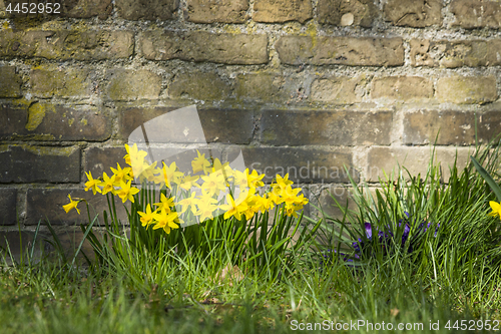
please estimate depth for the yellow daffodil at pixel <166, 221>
The yellow daffodil at pixel <166, 221> sits about 54.7 cm away.
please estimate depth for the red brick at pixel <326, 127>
The red brick at pixel <326, 127> sits about 72.5 cm away.
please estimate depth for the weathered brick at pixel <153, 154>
The weathered brick at pixel <153, 154> sits about 71.1 cm away.
